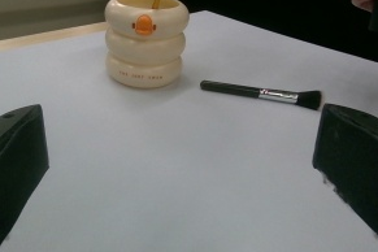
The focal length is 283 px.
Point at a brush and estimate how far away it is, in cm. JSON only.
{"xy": [262, 93], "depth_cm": 35.1}
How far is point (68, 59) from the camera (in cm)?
41.8
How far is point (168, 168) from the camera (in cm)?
24.4
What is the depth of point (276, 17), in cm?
105.2
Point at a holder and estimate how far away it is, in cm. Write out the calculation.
Position in the image: (146, 40)
Edge pixels: (105, 41), (185, 39)
Size in the image = √((185 - 105)² + (41 - 39)²) = 80 px
Actual size ≈ 9.9 cm
Depth = focal length · actual size / size in the image = 283 · 9.9 / 80 = 35.0 cm
